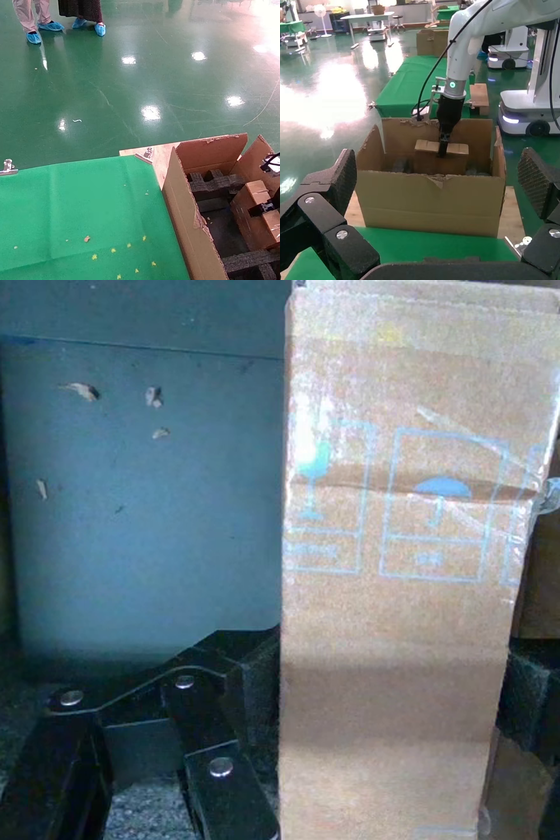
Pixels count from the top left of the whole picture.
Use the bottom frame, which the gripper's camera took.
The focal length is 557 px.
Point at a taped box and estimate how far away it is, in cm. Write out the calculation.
Location: (404, 533)
Edges: (281, 564), (523, 569)
Size in pixels = √((523 − 281)² + (569 − 564)²) = 242 px
Actual size ≈ 5.3 cm
Distance = focal length × actual size ÷ size in pixels = 557 × 5.3 ÷ 242 = 12.2 cm
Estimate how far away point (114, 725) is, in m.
0.10
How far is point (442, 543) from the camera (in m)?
0.12
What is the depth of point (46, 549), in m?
0.29
